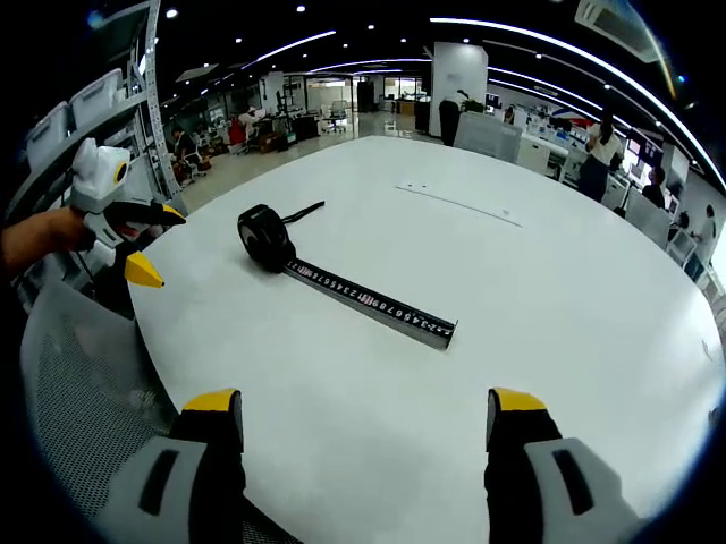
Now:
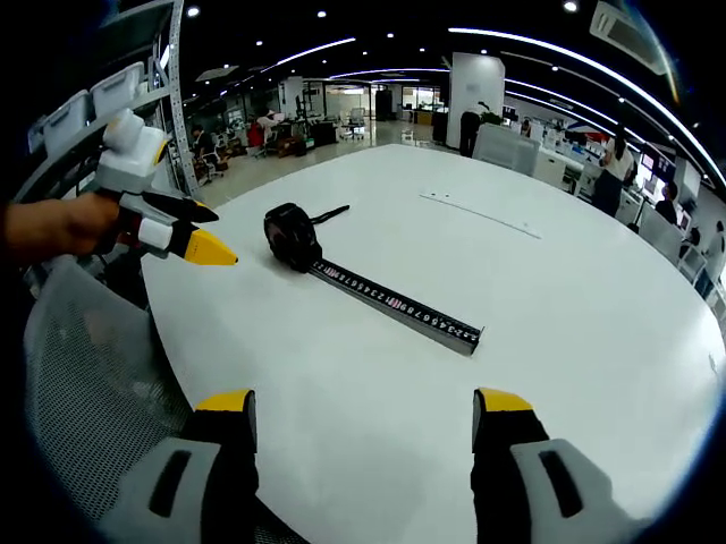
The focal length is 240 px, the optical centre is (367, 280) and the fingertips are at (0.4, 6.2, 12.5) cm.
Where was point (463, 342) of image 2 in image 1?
[436, 336]
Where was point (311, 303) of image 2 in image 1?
[287, 303]
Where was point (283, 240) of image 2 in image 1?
[255, 243]
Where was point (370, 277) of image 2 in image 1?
[342, 274]
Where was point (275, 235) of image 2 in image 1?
[248, 237]
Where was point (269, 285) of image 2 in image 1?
[245, 287]
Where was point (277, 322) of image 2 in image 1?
[254, 324]
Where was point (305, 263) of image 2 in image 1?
[279, 263]
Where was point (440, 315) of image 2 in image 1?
[413, 310]
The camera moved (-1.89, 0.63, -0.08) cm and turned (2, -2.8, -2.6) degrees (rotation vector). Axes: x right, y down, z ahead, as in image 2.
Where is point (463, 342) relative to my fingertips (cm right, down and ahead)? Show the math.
Match in image 1: (436, 336)
Lens distortion: too large to triangulate
Depth by eye ~ 22.3 cm
Right of the camera ~ 9.7 cm
Down from the camera ~ 6.3 cm
Offset = (right, down, depth) - fingertips = (9.7, 6.3, 22.3) - (0.4, 6.2, 12.5) = (9.3, 0.1, 9.8) cm
Between the fingers? no
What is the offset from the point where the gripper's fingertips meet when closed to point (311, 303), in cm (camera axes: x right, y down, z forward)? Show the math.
Match in image 1: (287, 303)
Lens distortion: too large to triangulate
Depth by eye ~ 28.6 cm
Right of the camera = (x - centre x) * depth / focal length = (311 - 367) * 28.6 / 240 = -6.7 cm
Down from the camera = (y - centre y) * depth / focal length = (303 - 280) * 28.6 / 240 = 2.7 cm
Offset = (right, down, depth) - fingertips = (-6.7, 2.7, 28.6) - (0.4, 6.2, 12.5) = (-7.1, -3.5, 16.1) cm
Between the fingers? no
